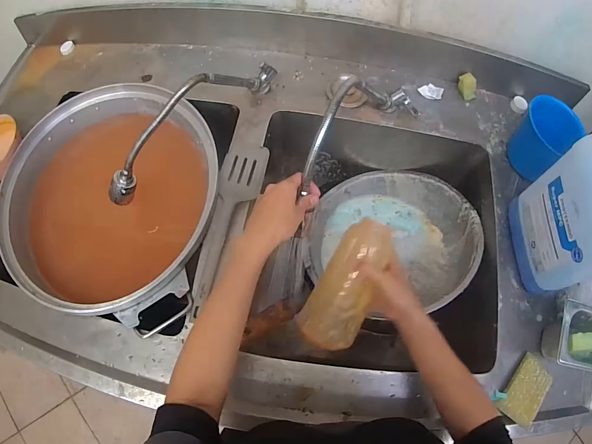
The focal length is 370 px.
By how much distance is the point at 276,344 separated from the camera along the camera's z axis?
79.0 centimetres

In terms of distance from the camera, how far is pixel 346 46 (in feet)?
2.425

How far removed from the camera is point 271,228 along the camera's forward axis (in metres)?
0.453

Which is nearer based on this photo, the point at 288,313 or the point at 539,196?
the point at 539,196

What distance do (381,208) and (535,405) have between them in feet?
1.853

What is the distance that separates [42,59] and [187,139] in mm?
499

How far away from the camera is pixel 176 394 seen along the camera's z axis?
35.1 cm

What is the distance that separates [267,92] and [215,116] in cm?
11.8

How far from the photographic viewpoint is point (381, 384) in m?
0.516

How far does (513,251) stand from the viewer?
58.2cm

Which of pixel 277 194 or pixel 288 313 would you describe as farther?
pixel 288 313

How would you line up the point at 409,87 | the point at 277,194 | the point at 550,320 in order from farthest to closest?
1. the point at 409,87
2. the point at 550,320
3. the point at 277,194

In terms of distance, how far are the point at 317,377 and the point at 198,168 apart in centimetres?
50.6

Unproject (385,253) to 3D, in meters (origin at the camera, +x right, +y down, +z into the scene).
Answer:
(0.136, 0.048, 0.555)

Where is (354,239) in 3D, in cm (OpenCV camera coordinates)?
(8.9, 2.7, 55.9)

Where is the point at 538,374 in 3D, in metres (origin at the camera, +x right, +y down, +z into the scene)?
(0.406, 0.267, 0.490)

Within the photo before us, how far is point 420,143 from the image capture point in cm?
72.2

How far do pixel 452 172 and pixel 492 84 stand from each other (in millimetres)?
242

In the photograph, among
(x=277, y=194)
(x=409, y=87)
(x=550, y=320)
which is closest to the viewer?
(x=277, y=194)

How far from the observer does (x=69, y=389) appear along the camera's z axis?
119.1cm

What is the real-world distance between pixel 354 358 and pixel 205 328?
0.572m

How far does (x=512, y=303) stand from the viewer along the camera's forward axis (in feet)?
1.836
